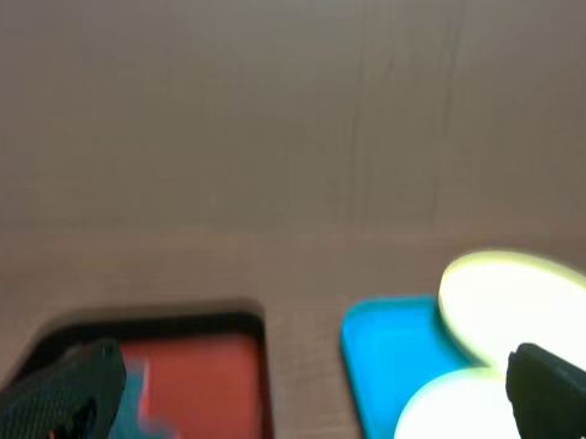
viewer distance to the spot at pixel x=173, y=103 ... 567 mm
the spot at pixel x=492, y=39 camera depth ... 565 mm
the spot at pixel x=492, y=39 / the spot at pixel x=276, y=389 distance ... 562 mm
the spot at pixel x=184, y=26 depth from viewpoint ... 530 mm
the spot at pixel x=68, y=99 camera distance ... 555 mm
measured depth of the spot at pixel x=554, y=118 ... 619 mm
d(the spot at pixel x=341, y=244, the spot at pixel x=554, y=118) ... 414 mm
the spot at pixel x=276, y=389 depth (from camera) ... 331 mm
